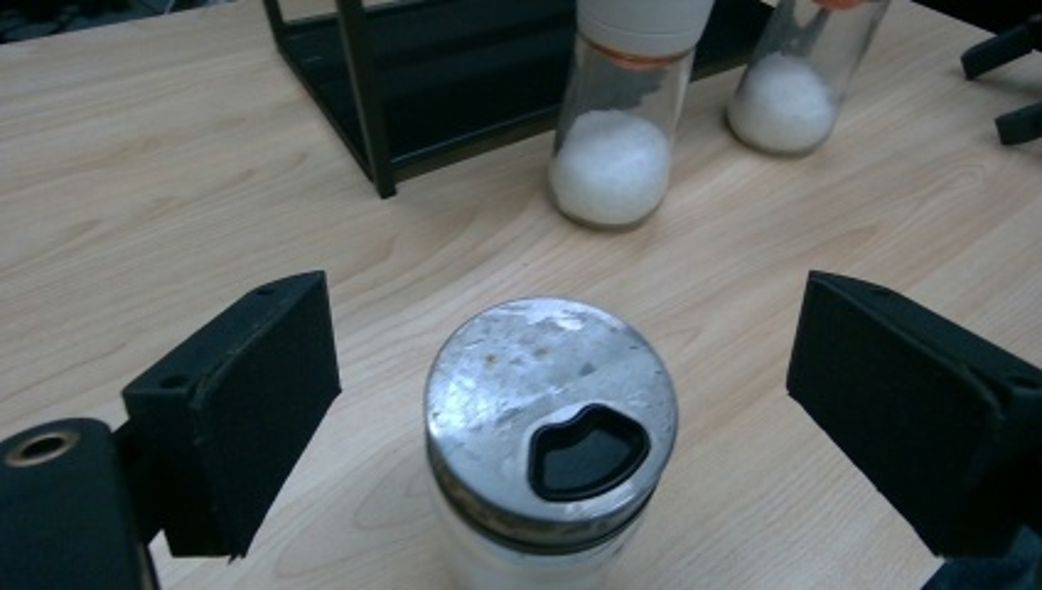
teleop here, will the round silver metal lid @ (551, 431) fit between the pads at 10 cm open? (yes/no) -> Yes.
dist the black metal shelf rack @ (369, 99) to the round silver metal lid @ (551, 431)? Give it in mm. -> ~204 mm.
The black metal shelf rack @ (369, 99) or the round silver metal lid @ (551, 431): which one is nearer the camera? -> The round silver metal lid.
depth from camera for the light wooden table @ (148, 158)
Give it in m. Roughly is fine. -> ~0.31 m.
